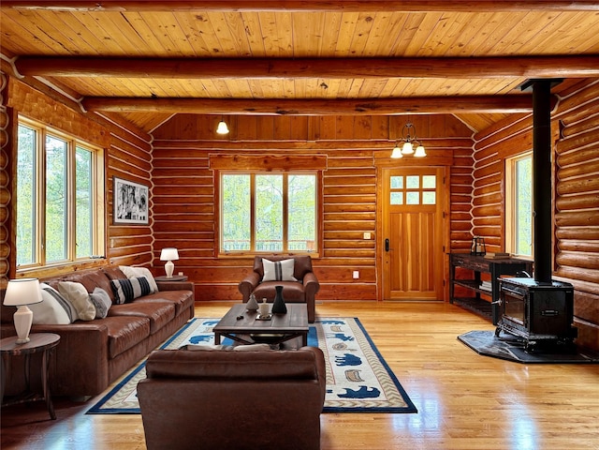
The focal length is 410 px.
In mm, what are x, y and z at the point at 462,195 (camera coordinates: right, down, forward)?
(2975, -537, 7547)

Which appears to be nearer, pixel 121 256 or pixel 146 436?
pixel 146 436

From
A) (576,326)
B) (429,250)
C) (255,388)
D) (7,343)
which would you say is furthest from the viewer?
(429,250)

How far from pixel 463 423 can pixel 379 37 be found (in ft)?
10.5

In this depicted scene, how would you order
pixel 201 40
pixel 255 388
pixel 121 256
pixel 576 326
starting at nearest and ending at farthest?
pixel 255 388 → pixel 201 40 → pixel 576 326 → pixel 121 256

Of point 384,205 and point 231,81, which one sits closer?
point 231,81

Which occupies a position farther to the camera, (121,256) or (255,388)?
(121,256)

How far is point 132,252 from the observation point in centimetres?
662

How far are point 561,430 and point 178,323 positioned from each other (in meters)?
4.16

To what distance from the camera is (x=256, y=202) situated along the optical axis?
757 centimetres

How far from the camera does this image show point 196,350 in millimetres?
2080

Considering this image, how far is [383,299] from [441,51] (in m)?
4.59

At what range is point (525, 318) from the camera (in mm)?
4395

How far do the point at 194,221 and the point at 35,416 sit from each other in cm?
480

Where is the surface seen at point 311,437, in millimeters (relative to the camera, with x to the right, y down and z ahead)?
(58, 1053, 2059)

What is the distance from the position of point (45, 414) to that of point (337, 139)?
5910 millimetres

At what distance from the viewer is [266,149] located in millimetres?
7477

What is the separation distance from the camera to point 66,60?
4.13 metres

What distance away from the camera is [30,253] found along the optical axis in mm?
4320

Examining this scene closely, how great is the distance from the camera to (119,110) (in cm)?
543

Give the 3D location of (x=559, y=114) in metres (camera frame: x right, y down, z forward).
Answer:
(3.18, -1.35, 5.07)

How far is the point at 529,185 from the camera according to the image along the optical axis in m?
6.03

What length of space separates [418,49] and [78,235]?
14.9 ft
